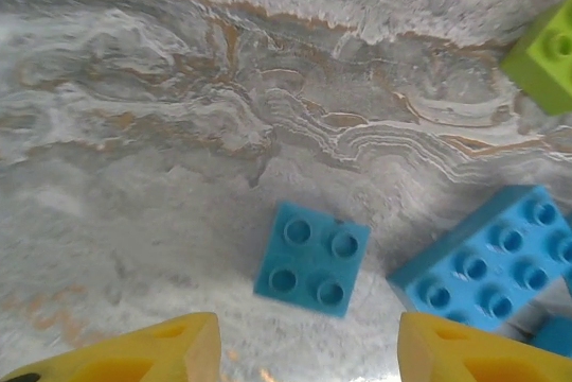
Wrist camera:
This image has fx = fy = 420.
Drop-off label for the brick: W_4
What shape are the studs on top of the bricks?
The studs on the bricks are round.
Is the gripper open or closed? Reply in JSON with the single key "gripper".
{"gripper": "open"}
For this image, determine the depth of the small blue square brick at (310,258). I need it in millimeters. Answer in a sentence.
From where the picture was taken, the small blue square brick at (310,258) is about 136 millimeters away.
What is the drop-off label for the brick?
W_4
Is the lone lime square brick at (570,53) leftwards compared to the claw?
No.
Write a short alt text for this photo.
Toy building bricks lie on a grey marbled surface in front of a gripper with yellow fingers.
